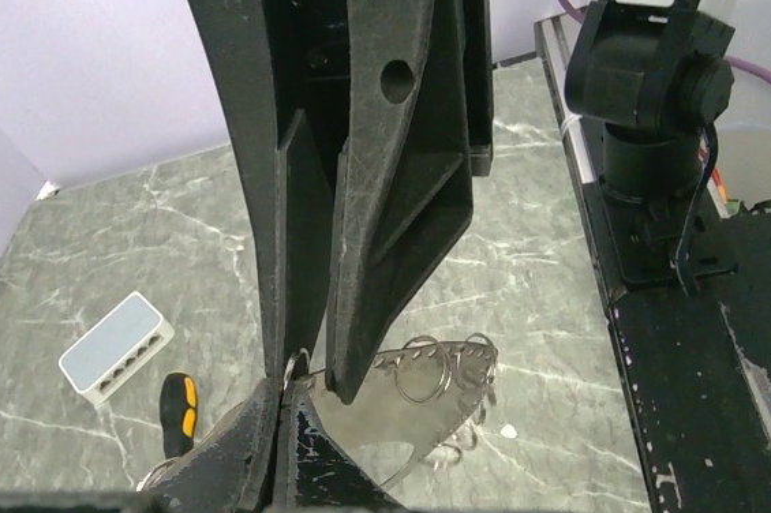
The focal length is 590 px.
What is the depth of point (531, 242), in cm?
47.2
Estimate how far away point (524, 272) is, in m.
0.457
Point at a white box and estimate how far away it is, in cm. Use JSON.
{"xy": [131, 333], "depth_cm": 55.7}
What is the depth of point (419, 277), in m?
0.181
